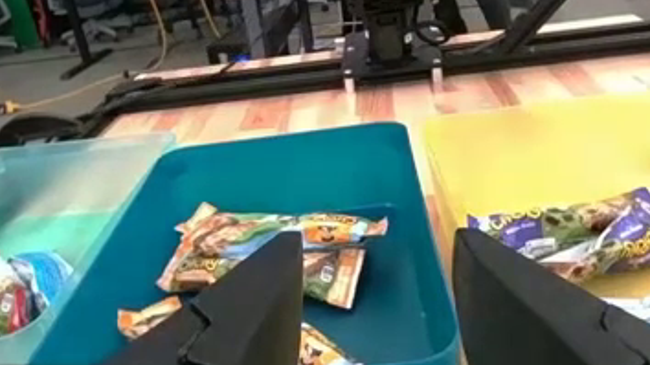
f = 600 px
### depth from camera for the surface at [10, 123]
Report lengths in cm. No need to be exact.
67 cm.

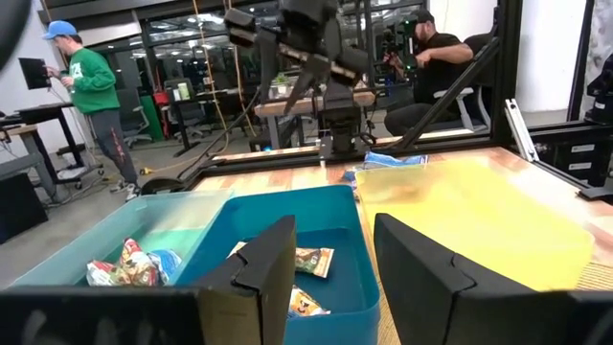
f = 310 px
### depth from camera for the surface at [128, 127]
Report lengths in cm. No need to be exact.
460 cm.

